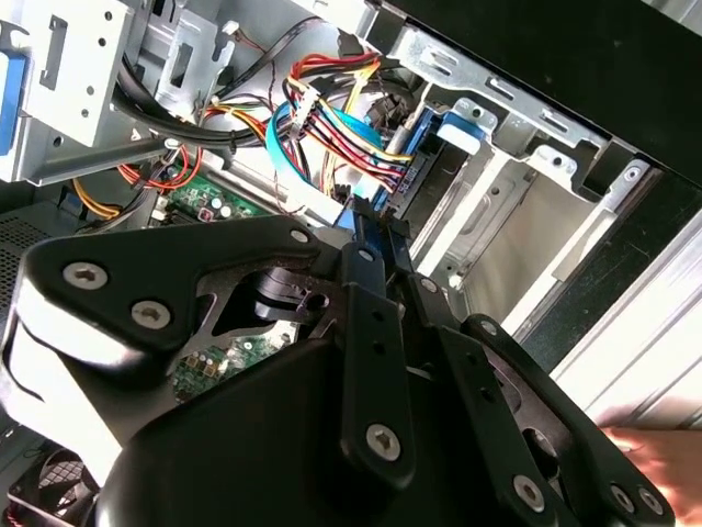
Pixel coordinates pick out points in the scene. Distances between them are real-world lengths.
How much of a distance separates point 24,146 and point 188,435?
0.668ft

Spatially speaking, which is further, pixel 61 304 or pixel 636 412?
pixel 636 412

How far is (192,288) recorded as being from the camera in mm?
78

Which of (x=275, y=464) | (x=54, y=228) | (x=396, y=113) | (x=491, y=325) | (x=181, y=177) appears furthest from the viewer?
(x=54, y=228)

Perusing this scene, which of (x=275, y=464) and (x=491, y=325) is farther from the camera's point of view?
(x=491, y=325)

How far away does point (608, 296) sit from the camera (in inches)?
6.48

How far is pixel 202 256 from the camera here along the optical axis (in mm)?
87

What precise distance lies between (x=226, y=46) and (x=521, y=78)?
0.192m

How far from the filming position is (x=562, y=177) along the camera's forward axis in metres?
0.168

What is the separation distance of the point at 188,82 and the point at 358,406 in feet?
0.880

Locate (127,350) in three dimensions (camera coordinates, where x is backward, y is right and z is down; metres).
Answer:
(-0.064, -0.033, 0.013)

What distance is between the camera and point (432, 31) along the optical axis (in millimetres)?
144

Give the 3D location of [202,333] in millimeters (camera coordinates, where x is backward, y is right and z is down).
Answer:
(-92, -31, 15)

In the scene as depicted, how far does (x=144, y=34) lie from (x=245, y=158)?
11.1 centimetres

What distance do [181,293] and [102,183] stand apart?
352mm

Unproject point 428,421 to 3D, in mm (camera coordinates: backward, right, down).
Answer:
(-81, 15, 30)

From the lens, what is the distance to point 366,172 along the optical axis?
180 mm

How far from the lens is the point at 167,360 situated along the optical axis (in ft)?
0.222

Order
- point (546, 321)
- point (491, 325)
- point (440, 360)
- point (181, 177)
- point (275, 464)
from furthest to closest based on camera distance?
point (181, 177) → point (546, 321) → point (491, 325) → point (440, 360) → point (275, 464)

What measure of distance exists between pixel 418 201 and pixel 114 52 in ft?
0.448

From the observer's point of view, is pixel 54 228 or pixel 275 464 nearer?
pixel 275 464

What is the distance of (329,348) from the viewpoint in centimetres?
8.9

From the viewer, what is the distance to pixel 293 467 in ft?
0.204
